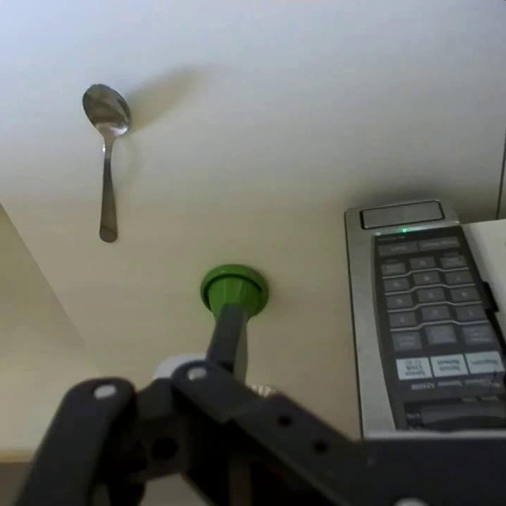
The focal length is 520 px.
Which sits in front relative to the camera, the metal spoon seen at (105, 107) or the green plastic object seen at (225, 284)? The metal spoon
